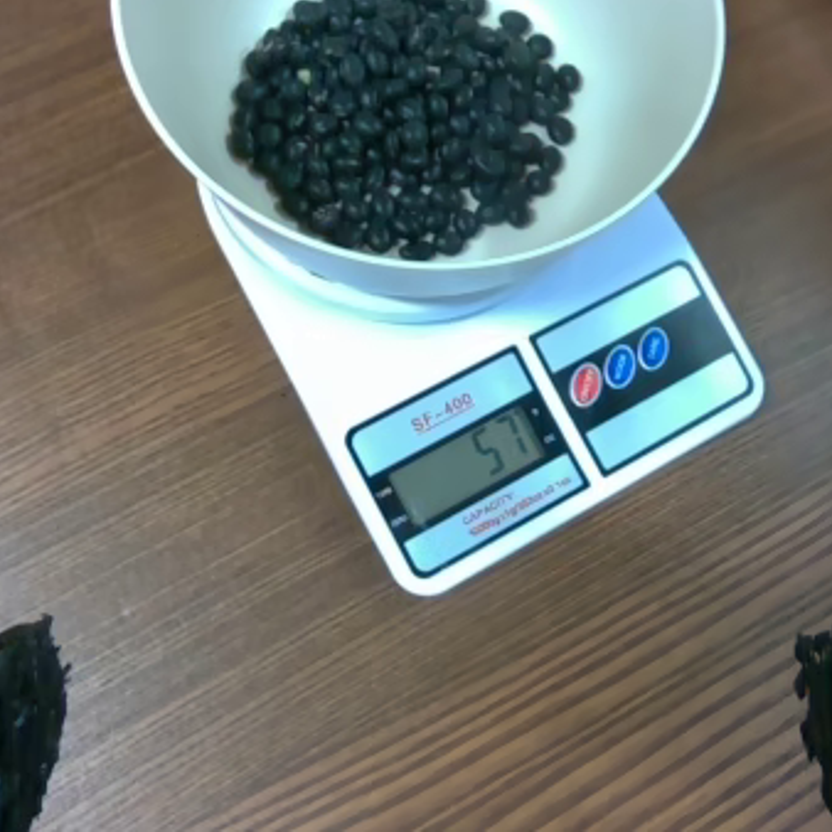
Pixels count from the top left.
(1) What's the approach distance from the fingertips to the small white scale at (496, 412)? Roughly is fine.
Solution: 17 cm along the approach axis.
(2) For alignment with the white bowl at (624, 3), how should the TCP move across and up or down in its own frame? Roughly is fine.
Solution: In the tool frame, pointing the fingers straight at the white bowl at (624, 3) calls for a shift of 6 cm right and 7 cm up.
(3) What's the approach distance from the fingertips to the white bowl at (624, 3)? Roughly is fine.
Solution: The white bowl: 22 cm.
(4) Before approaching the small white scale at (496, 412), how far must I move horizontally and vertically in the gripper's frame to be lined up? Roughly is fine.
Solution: It's 1 cm right and 6 cm down in the gripper's frame.
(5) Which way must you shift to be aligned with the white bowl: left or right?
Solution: For the white bowl, it's right.
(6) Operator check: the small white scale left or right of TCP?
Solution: Right for the small white scale.
